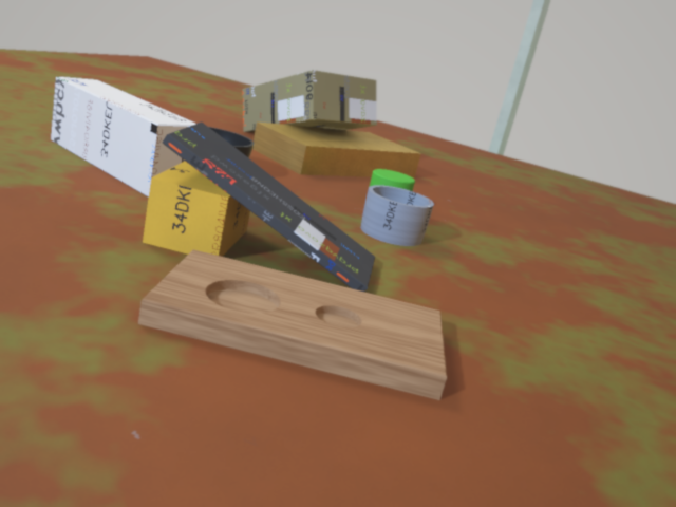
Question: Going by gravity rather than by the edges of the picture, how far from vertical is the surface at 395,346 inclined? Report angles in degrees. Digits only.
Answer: 90

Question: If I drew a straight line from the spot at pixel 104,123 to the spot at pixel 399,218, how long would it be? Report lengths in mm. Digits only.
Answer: 177

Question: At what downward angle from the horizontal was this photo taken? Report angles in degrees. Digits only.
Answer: 19

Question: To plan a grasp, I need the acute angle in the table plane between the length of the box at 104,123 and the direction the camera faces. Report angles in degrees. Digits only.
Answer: 52

